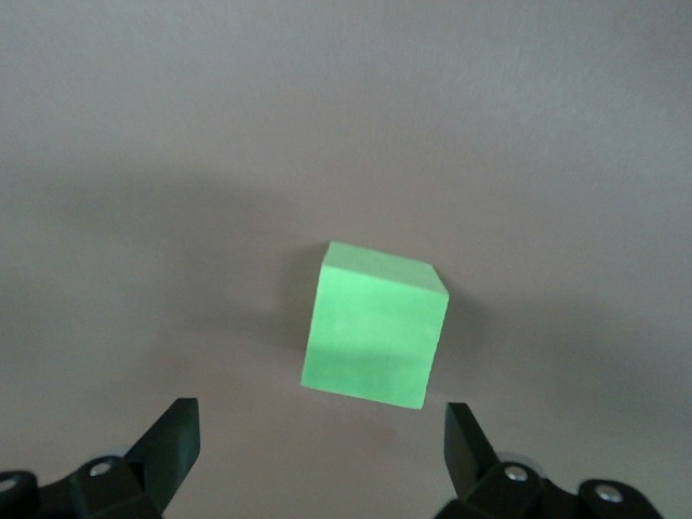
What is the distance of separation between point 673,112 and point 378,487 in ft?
0.923

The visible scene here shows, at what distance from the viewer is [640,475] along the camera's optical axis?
0.899ft

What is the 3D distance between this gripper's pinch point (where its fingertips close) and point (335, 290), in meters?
0.053

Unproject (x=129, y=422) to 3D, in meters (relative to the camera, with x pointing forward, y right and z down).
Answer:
(0.278, -0.147, 0.106)

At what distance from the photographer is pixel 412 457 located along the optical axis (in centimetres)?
27.6

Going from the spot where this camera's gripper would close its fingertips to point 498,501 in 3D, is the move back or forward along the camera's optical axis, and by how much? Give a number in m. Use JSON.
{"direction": "back", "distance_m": 0.071}

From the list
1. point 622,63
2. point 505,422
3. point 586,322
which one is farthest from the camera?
point 505,422

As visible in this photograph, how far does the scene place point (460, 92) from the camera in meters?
0.215

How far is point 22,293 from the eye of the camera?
0.256 meters

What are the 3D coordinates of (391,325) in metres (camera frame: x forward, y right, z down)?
(0.183, 0.019, 0.027)

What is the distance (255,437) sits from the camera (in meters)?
0.277

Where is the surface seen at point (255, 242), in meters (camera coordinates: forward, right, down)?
(0.241, -0.054, -0.012)

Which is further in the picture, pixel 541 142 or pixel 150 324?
pixel 150 324

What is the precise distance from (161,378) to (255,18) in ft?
0.717

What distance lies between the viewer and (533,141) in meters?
0.220

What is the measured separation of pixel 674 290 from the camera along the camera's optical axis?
0.240 metres

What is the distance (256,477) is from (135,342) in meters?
0.122

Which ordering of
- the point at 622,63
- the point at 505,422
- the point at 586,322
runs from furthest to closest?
the point at 505,422 > the point at 586,322 > the point at 622,63

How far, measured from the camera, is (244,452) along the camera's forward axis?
28.0 cm

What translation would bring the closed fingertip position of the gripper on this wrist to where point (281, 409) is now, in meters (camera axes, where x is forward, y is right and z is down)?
(0.106, -0.034, 0.032)

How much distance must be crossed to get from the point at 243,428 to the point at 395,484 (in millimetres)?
109

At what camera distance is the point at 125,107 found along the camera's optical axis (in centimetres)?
22.4

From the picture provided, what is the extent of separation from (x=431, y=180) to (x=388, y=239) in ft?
0.132

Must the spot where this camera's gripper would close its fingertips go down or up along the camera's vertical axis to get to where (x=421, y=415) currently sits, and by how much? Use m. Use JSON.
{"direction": "down", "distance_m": 0.035}

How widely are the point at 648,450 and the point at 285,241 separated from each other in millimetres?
267

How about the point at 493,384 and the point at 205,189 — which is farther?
the point at 493,384
